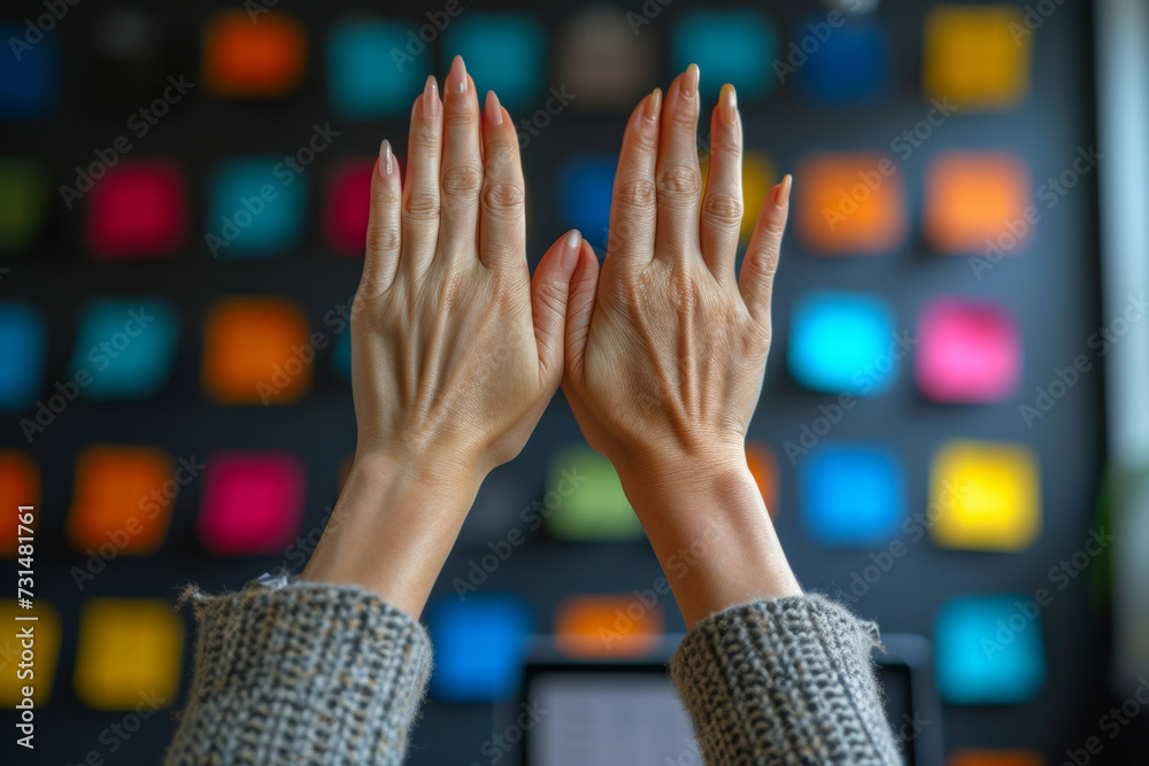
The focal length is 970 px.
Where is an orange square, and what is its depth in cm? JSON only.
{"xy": [121, 500], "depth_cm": 71.7}
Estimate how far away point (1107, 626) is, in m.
0.701
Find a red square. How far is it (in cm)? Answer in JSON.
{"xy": [137, 211], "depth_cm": 73.1}
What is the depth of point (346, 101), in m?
0.728
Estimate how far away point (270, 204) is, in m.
0.727
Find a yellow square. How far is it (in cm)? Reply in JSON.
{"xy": [984, 496], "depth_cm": 70.1}
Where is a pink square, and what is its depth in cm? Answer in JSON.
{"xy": [968, 351], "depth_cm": 70.7}
